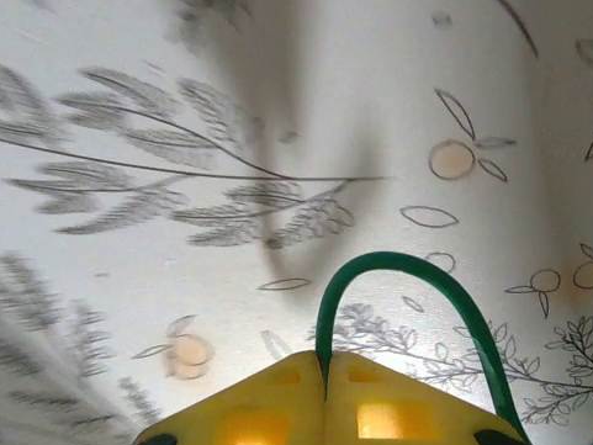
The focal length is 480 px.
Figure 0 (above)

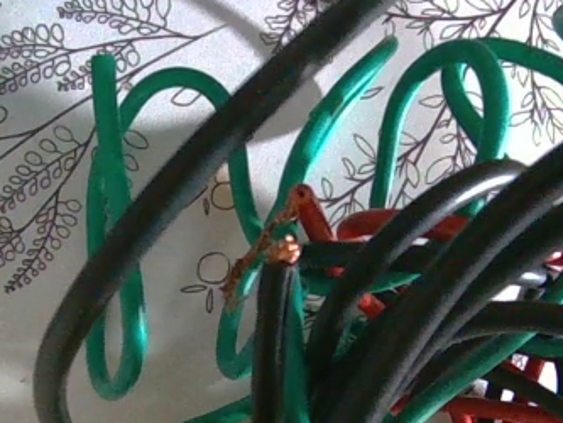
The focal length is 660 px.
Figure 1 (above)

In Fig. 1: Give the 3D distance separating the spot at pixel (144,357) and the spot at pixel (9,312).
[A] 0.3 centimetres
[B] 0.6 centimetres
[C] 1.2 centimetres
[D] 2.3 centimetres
D
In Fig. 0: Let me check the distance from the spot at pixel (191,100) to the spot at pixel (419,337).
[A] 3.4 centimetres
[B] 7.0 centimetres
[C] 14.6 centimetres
B
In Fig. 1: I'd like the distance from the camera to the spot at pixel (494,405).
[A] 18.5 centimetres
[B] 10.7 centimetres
B
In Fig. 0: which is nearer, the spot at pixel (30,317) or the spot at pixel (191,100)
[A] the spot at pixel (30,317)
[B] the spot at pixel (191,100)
B
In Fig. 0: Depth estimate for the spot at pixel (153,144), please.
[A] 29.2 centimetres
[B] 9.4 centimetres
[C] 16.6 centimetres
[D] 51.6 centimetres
B
